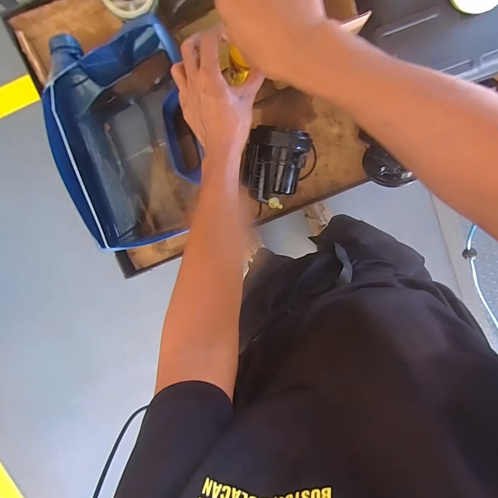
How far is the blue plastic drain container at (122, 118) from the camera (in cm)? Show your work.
Edges: (64, 33), (113, 251)
True size ≈ 38.2 cm
Size in pixels = √((113 − 64)² + (251 − 33)²) = 223 px
Focal length ≈ 300 px
Distance from the camera = focal length × true size ÷ size in pixels = 300 × 38.2 ÷ 223 = 51.4 cm
